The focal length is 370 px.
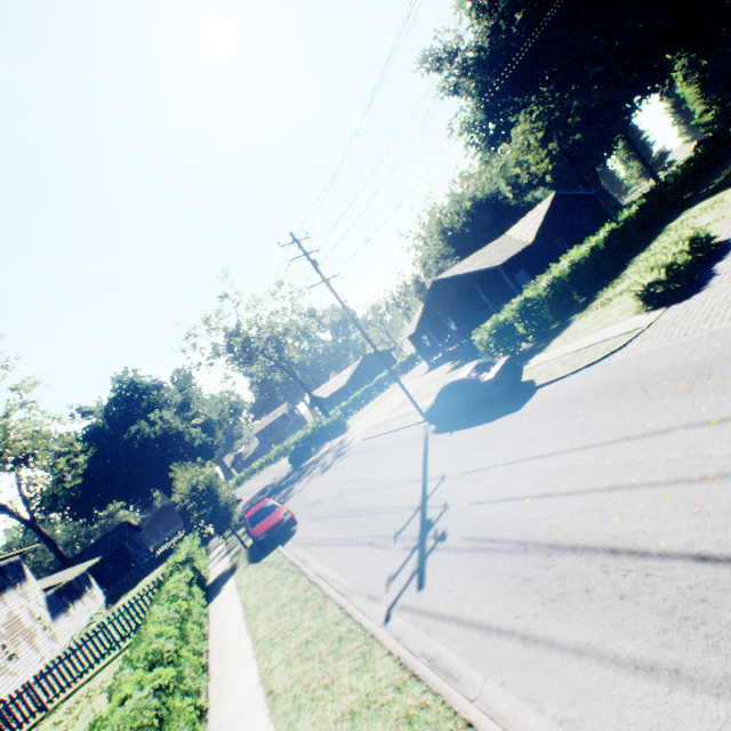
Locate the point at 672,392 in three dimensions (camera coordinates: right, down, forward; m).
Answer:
(5.94, 0.52, 7.08)

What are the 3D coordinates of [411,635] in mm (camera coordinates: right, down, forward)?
(739, 4313, 5836)

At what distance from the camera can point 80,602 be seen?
31.1 m

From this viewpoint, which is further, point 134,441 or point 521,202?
point 521,202

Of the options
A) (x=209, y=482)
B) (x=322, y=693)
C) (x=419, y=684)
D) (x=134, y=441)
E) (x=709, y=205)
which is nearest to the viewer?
(x=419, y=684)

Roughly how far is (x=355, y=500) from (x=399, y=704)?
9677 millimetres

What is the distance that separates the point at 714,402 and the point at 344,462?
19753 mm

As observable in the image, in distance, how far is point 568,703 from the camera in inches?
142

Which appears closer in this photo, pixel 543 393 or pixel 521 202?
pixel 543 393

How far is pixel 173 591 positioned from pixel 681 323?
16668mm

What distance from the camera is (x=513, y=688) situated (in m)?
4.09

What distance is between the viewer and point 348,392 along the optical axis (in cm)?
6650

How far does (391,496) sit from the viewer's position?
12156mm

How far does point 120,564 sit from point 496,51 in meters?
70.3

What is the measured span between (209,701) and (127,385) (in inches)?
2533

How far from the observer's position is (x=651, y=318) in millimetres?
11000

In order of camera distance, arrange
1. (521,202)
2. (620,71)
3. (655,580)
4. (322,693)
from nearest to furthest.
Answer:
(655,580), (322,693), (620,71), (521,202)

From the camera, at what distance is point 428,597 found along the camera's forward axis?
6371mm

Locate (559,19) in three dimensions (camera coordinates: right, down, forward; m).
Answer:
(16.26, -29.02, 30.70)

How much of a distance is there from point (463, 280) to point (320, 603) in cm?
2441

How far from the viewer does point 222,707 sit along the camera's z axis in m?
7.28

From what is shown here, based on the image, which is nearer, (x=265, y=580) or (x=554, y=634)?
(x=554, y=634)

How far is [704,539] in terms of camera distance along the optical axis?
4.16 meters
